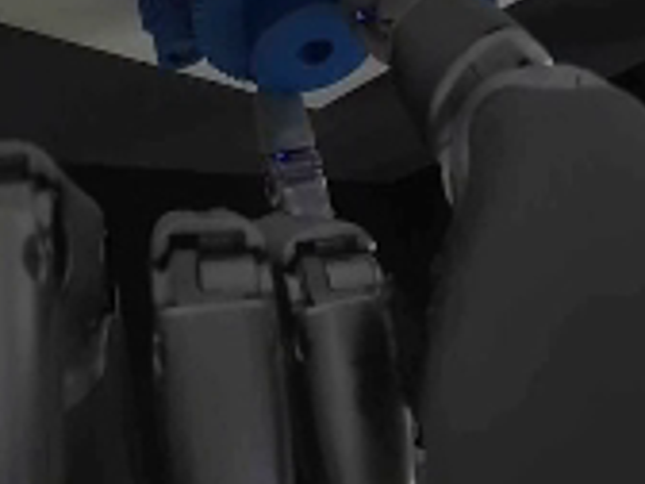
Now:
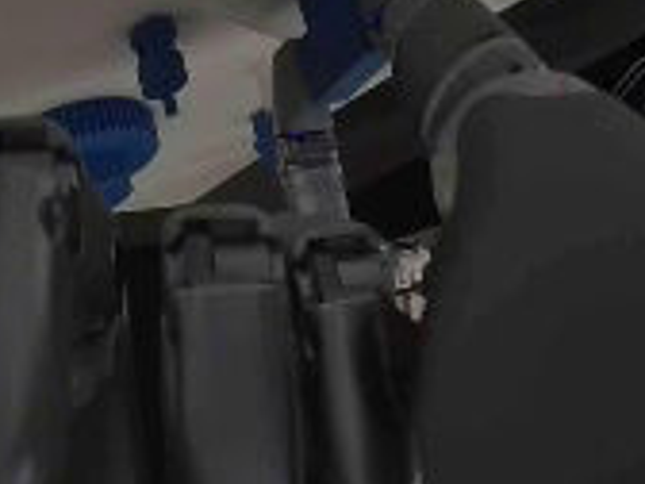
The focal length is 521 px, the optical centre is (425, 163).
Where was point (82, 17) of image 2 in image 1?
out of view
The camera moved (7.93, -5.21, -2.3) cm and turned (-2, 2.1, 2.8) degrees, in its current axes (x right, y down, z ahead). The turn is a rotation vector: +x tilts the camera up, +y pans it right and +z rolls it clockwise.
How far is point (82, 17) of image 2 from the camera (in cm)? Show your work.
In image 1: out of view, so can't triangulate
Depth ~ 11.0 cm
